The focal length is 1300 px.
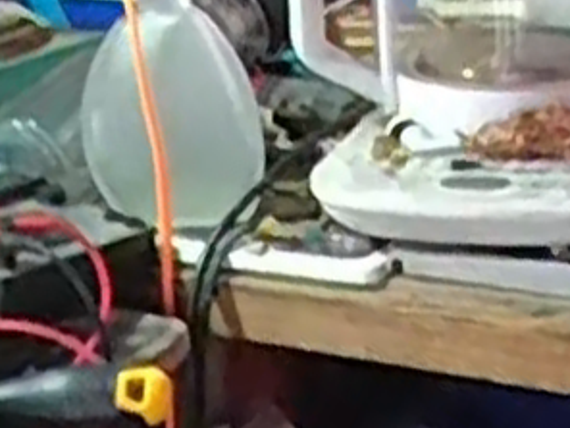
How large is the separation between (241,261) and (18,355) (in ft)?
0.366

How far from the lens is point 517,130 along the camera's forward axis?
24.44 inches

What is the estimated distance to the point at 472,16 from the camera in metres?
0.798

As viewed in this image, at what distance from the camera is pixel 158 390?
539mm

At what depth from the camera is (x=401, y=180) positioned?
0.617 m

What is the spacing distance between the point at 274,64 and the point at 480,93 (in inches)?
7.79

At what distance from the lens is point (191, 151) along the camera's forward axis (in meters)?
0.685

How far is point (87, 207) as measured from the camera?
67.0cm

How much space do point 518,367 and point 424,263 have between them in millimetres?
70

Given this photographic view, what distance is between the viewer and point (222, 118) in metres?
0.671

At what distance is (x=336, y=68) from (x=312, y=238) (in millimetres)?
90

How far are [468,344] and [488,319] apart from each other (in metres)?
0.015

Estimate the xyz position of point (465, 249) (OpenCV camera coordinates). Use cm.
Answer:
(8.3, 1.7, 60.0)

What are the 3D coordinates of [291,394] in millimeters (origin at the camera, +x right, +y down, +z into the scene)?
(5, 126, 933)

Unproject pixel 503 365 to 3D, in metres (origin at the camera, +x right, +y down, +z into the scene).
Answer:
(0.096, 0.066, 0.571)

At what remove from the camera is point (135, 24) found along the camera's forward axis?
66.0cm

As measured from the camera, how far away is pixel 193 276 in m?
0.664
